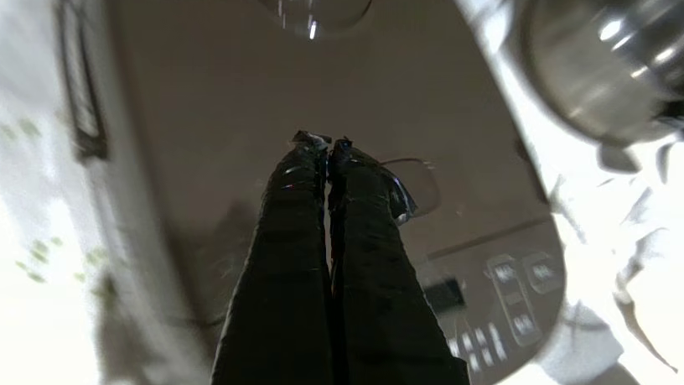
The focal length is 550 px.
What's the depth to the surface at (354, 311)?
around 8.7 centimeters

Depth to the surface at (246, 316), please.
around 8.4 centimeters

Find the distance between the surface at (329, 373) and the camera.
around 7.6 centimeters

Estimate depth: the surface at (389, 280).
around 9.5 centimeters

